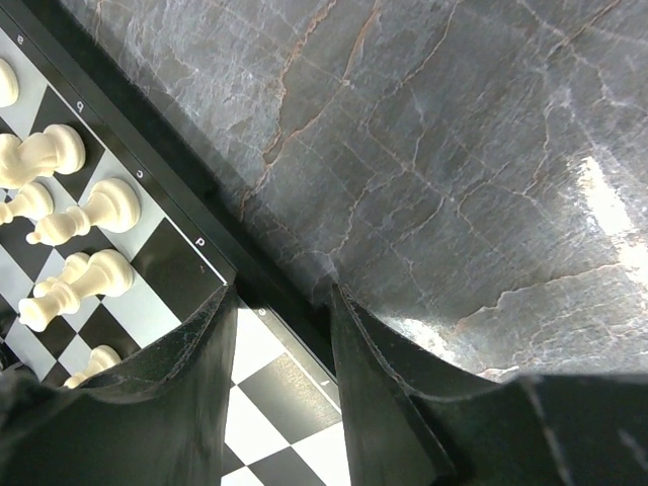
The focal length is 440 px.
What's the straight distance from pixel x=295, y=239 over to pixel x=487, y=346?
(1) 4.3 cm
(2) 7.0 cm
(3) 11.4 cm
2
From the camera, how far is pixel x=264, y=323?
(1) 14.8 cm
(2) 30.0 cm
1
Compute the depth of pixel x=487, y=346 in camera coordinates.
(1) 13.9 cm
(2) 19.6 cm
1
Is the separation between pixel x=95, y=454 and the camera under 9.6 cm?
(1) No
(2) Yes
2
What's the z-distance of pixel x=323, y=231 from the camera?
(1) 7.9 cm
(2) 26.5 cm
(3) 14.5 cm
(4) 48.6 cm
3
